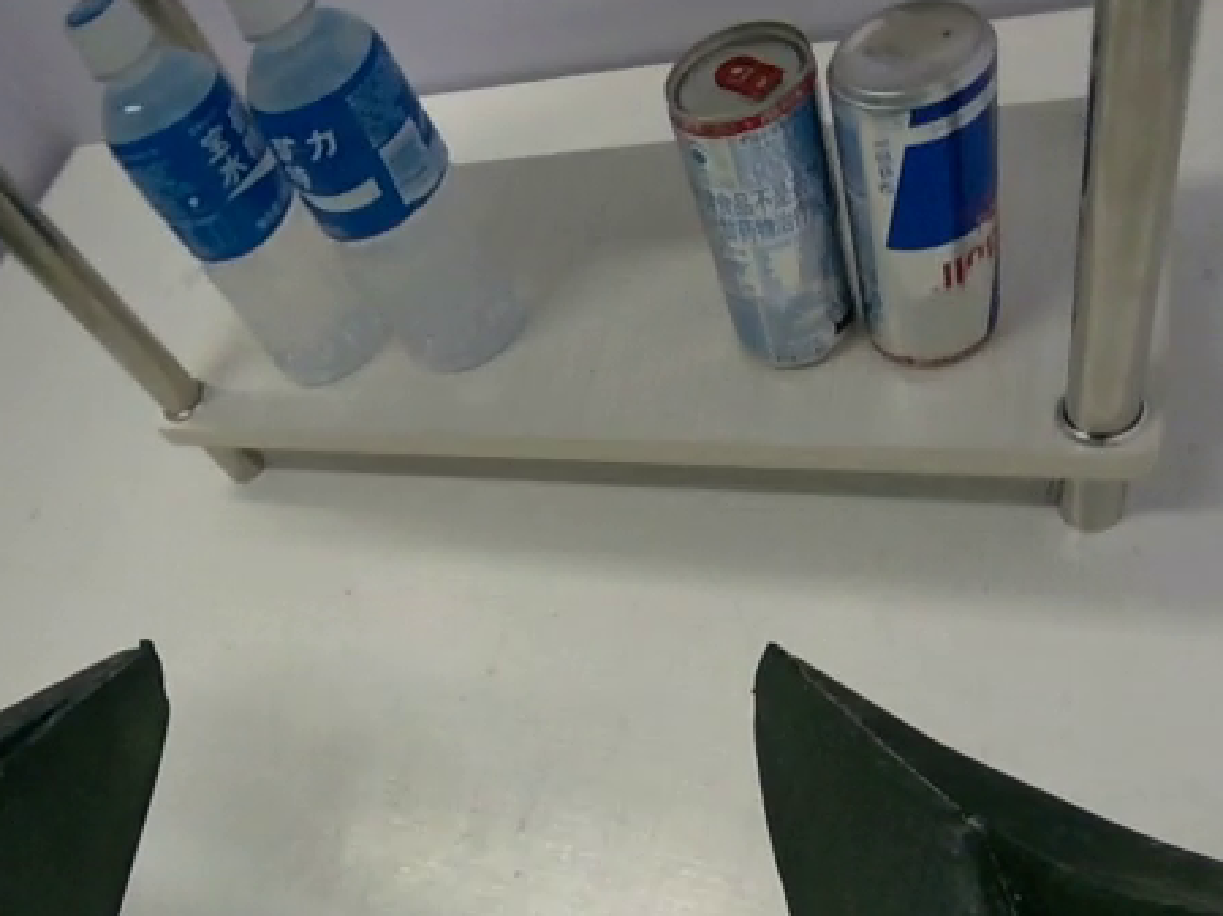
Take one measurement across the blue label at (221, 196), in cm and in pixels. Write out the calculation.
Actual size ≈ 6.2 cm
Edges: (175, 123), (252, 245)
Apparent size = √((252 - 175)² + (245 - 123)²) = 144 px
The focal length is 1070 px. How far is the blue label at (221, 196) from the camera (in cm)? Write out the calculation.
Distance = focal length · actual size / apparent size = 1070 · 6.2 / 144 = 46.1 cm
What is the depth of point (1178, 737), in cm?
39.0
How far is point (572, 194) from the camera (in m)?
0.58
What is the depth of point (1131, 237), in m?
0.32
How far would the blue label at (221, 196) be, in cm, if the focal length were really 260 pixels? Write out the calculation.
Distance = focal length · actual size / apparent size = 260 · 6.2 / 144 = 11.2 cm
